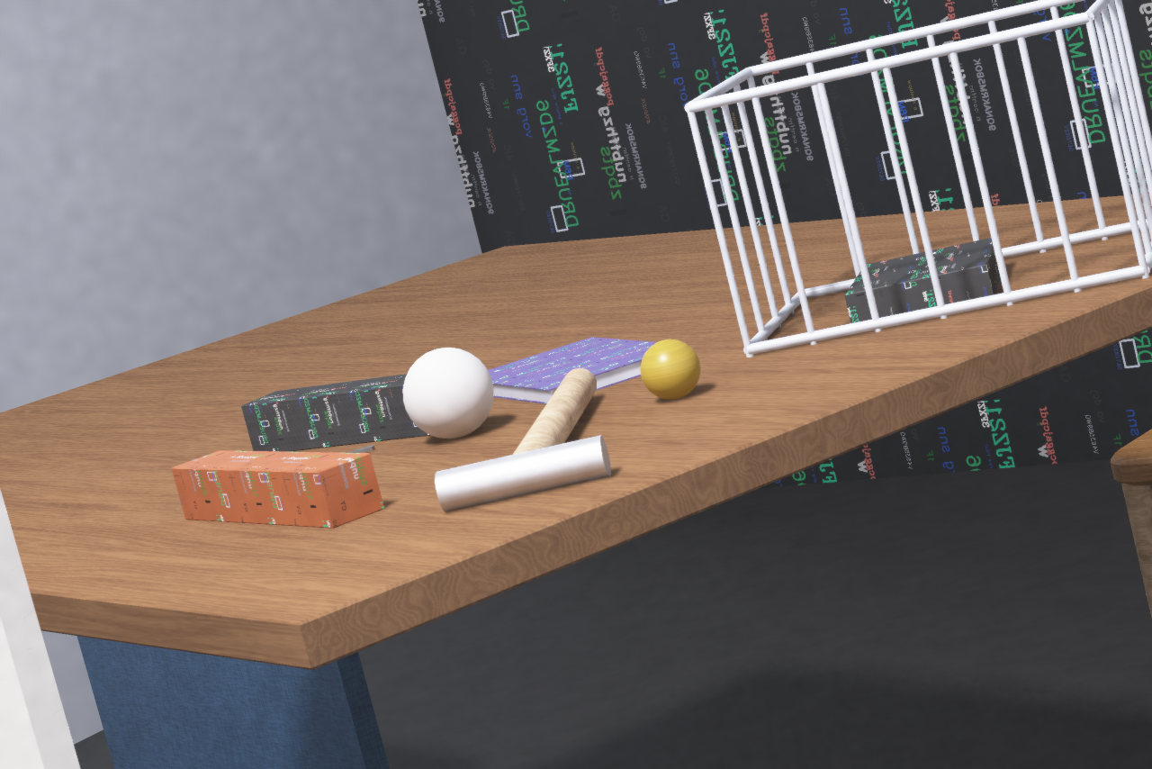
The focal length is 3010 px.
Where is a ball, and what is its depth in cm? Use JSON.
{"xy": [670, 369], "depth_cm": 211.7}
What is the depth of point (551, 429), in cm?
201.7
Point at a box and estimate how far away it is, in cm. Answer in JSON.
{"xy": [279, 488], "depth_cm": 202.7}
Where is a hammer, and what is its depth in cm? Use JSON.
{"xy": [534, 455], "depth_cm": 192.4}
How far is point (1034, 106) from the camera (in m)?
2.142
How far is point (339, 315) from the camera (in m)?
3.122
